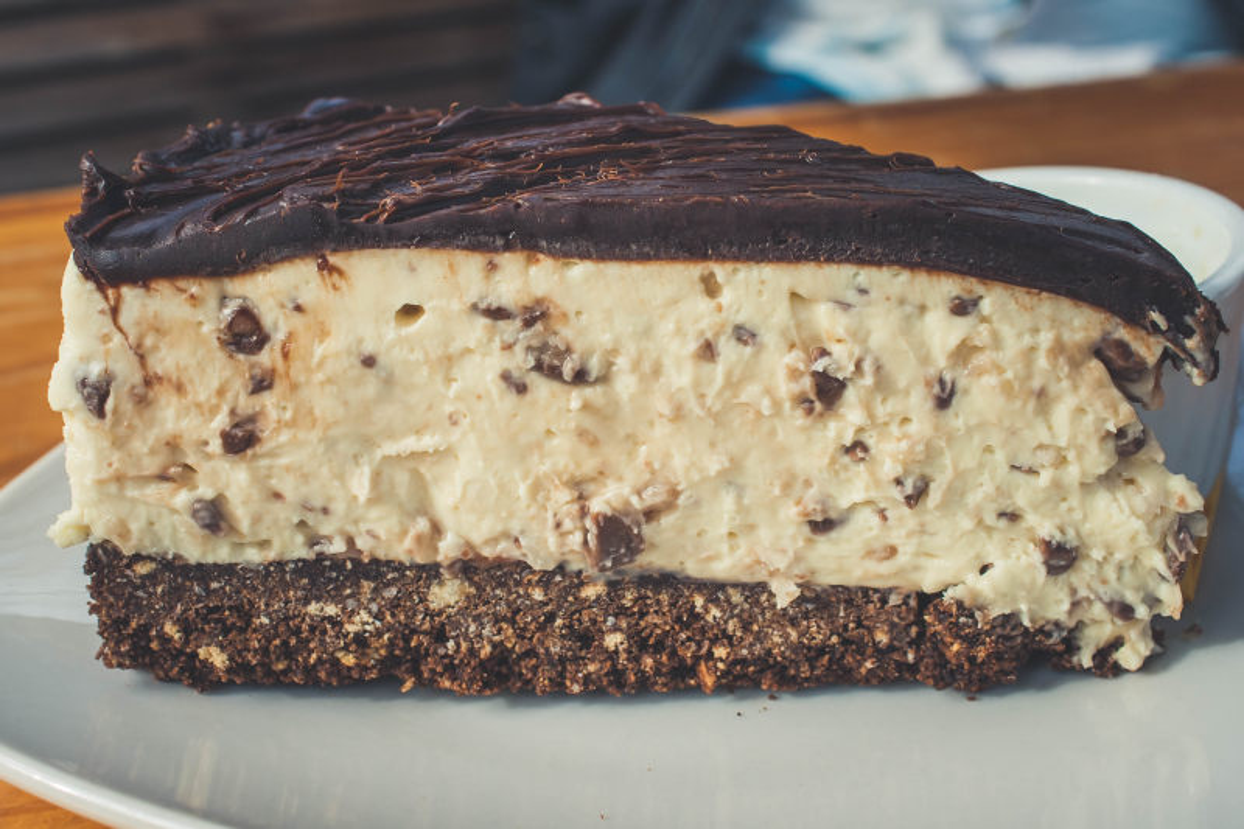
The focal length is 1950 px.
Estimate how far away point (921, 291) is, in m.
0.20
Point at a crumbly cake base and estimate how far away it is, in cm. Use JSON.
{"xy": [537, 629], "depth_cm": 21.8}
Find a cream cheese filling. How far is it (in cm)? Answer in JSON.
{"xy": [633, 428], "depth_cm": 20.9}
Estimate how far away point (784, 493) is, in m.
0.21
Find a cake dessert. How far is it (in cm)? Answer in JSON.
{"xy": [610, 405], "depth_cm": 20.8}
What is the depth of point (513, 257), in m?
0.20
